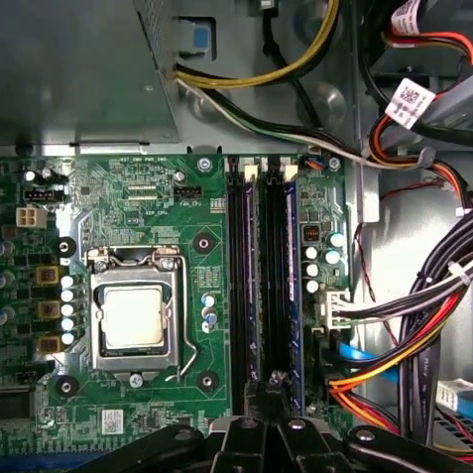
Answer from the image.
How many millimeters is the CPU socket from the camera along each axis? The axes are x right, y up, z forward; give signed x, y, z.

(-55, -21, 208)

